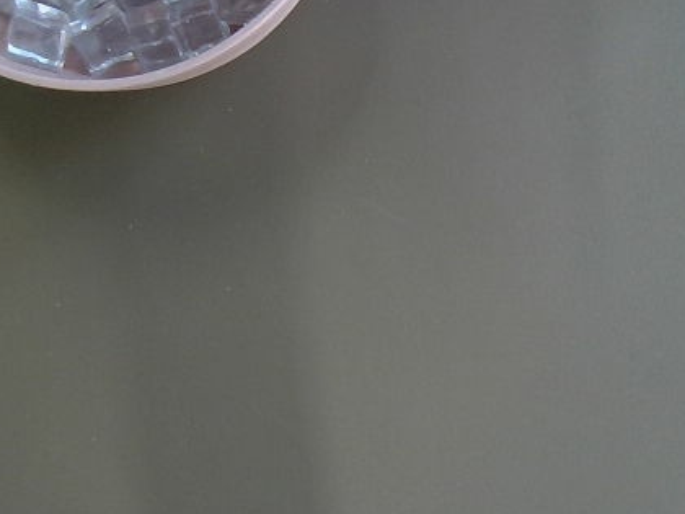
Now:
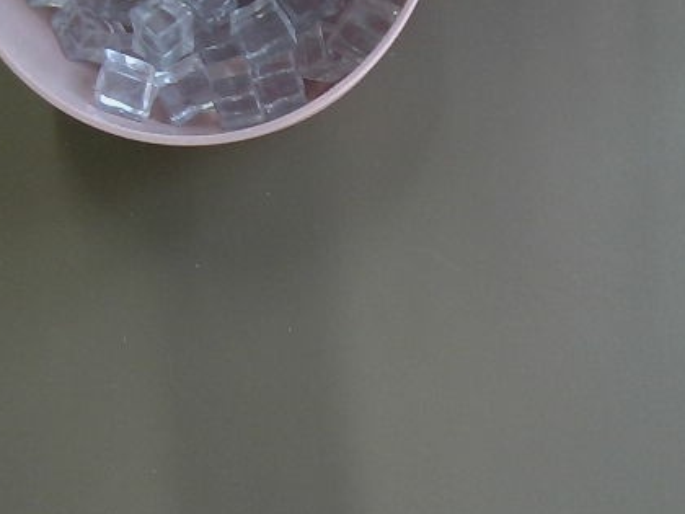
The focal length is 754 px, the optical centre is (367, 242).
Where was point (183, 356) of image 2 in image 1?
[122, 320]
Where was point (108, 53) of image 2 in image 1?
[17, 0]
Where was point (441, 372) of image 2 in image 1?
[387, 327]
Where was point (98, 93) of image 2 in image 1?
[8, 44]
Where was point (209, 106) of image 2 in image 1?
[130, 56]
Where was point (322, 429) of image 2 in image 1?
[268, 390]
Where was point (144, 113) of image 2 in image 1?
[60, 63]
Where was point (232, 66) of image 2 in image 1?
[152, 11]
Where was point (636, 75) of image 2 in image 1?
[578, 13]
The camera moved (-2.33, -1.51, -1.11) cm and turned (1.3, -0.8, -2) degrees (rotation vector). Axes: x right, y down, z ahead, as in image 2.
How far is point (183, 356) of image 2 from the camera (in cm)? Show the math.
Match in image 1: (122, 320)
Lens distortion: small
Corrected for the turn = (122, 320) rotated by (-1.3, 0.8, 2) degrees = (130, 329)
Shift in x = 130 - 183 = -53 px
Pixels from centre = 130 - 367 = -237 px
Depth = (focal length × move right - pixels from centre × move ahead) / shift = (754 × (-2.33) - (-237) × (-1.11)) / (-53) = (-1756.82 - 263.07) / (-53) = -2019.89 / (-53) = 38.1 cm
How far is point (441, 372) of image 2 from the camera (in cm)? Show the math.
Match in image 1: (387, 327)
Lens distortion: small
Corrected for the turn = (387, 327) rotated by (-1.3, 0.8, 2) degrees = (394, 345)
Shift in x = 394 - 441 = -47 px
Pixels from centre = 394 - 367 = 27 px
Depth = (focal length × move right - pixels from centre × move ahead) / shift = (754 × (-2.33) - 27 × (-1.11)) / (-47) = (-1756.82 - (-29.97)) / (-47) = -1726.85 / (-47) = 36.7 cm
